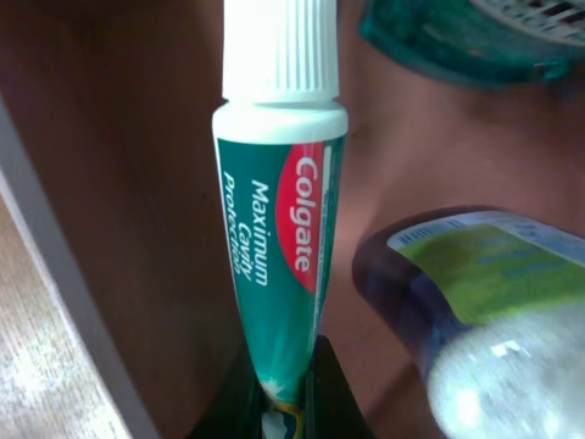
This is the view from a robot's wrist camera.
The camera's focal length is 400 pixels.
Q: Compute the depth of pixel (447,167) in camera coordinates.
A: 7.7 inches
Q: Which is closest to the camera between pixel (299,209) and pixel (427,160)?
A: Pixel (299,209)
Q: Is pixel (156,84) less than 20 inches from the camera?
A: Yes
